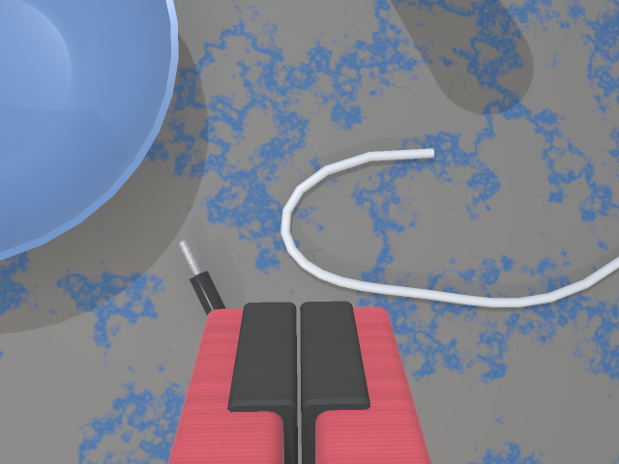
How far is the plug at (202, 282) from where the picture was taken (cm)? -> 24.5 cm
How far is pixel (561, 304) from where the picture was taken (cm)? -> 27.6 cm
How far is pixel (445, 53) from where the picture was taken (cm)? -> 28.2 cm
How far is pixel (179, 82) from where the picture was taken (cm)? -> 26.3 cm
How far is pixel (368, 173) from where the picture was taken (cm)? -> 27.0 cm
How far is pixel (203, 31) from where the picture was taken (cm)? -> 26.7 cm
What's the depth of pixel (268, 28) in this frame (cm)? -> 27.1 cm
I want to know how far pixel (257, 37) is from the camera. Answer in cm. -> 27.0 cm
